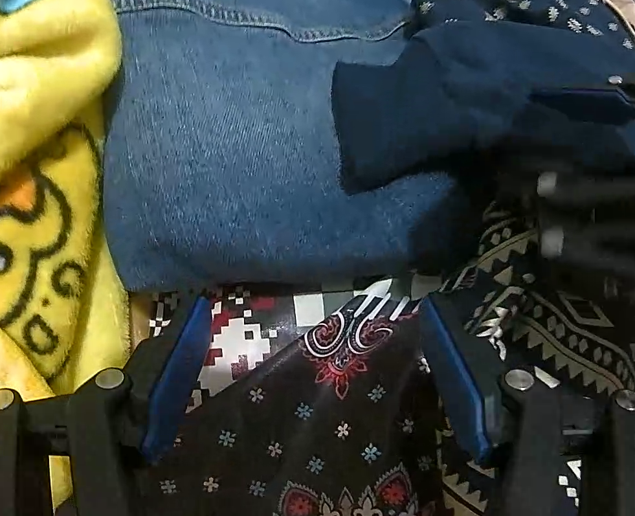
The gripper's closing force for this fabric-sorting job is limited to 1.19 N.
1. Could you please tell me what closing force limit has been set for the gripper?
The gripper's closing force is limited to 1.19 N.
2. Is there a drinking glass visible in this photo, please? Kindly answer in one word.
No
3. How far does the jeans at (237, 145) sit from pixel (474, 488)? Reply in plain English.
It's about 14.5 centimetres.
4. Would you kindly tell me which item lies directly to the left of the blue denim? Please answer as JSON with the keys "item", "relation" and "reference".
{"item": "fuzzy yellow fabric", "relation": "left of", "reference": "blue denim"}
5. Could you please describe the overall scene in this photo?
Several pieces of fabric and clothing are laid close together, including blue denim, a fuzzy yellow item with a cartoon design, and dark patterned cloth. Dark gripper jaws with blue pads reach in from the bottom edge. Another dark, blurry mechanical part is visible at the right side.
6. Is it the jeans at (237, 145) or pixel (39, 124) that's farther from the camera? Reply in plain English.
The jeans at (237, 145) lies farther out.
